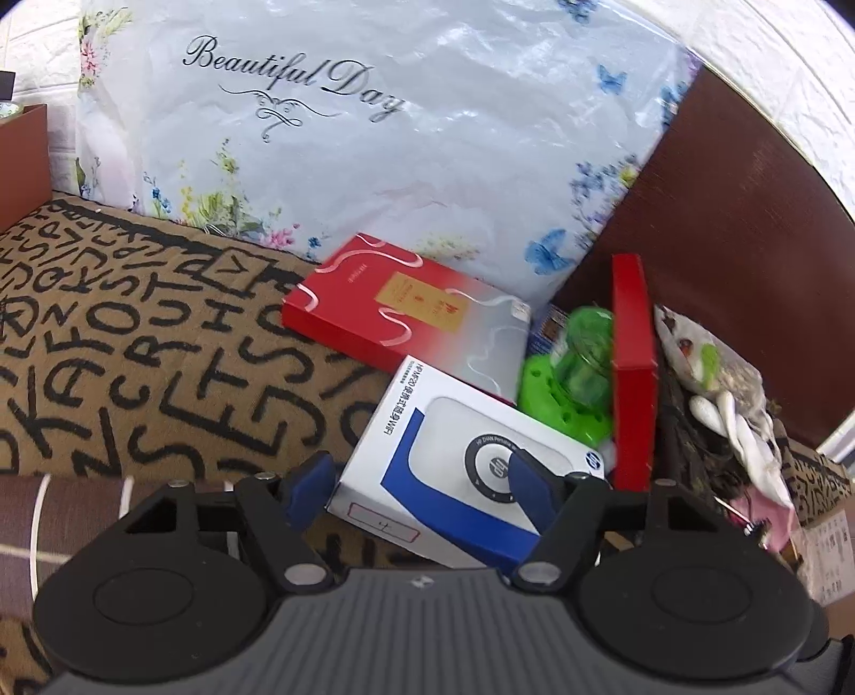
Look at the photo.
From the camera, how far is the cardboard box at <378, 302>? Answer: 22.5 centimetres.
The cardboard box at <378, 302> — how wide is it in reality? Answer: 13.3 centimetres.
